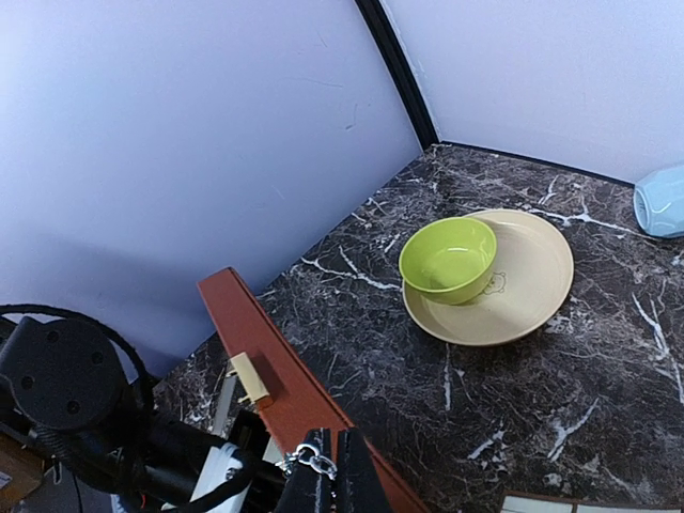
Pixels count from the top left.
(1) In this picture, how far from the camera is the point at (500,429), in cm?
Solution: 28.0 cm.
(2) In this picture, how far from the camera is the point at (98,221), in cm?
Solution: 47.0 cm.
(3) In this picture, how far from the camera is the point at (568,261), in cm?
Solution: 33.3 cm.
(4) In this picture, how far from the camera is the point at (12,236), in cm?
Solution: 39.8 cm.
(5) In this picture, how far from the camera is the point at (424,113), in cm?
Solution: 68.5 cm.
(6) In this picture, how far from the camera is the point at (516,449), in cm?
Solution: 25.9 cm.
